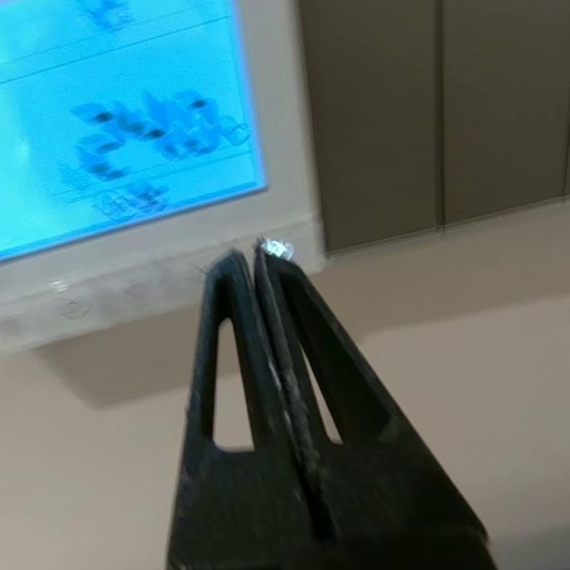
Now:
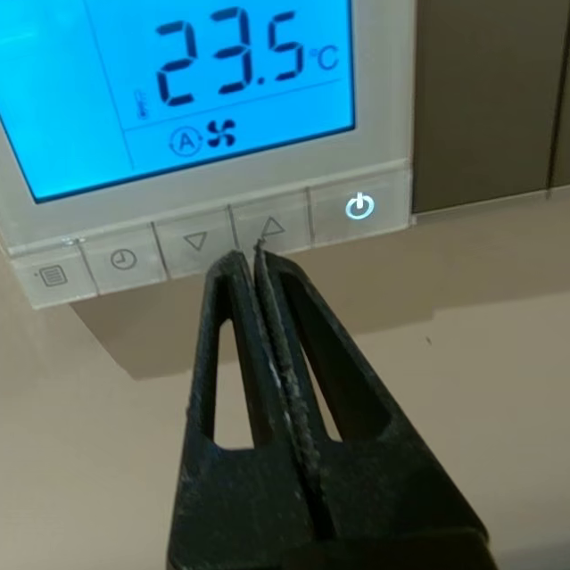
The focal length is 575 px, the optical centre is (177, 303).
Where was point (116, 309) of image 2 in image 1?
[73, 350]
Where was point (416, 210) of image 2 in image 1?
[329, 252]
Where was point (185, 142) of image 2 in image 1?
[119, 209]
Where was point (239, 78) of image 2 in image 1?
[161, 155]
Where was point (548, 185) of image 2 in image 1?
[440, 223]
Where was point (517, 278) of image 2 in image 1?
[436, 301]
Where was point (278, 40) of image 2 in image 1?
[193, 124]
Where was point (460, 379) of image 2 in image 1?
[396, 393]
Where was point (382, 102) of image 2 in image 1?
[286, 166]
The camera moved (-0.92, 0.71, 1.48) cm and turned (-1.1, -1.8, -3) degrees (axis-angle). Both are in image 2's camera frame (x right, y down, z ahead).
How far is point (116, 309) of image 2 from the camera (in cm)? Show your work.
Match in image 1: (73, 350)
Lens distortion: small
With the camera's turn undone = (73, 350) rotated by (1.1, 1.8, 3) degrees = (90, 334)
Parallax in x = 90 - 116 = -26 px
Pixels from centre = 90 - 177 = -87 px
Depth = (focal length · move right - pixels from centre · move ahead) / parallax = (575 · (-0.92) - (-87) · 1.48) / (-26) = (-529 - (-128.76)) / (-26) = -400.24 / (-26) = 15.4 cm
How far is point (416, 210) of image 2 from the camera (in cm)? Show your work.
Match in image 1: (329, 252)
Lens distortion: small
With the camera's turn undone = (329, 252) rotated by (1.1, 1.8, 3) degrees = (352, 249)
Parallax in x = 352 - 416 = -64 px
Pixels from centre = 352 - 177 = 175 px
Depth = (focal length · move right - pixels from centre · move ahead) / parallax = (575 · (-0.92) - 175 · 1.48) / (-64) = (-529 - 259) / (-64) = -788 / (-64) = 12.3 cm
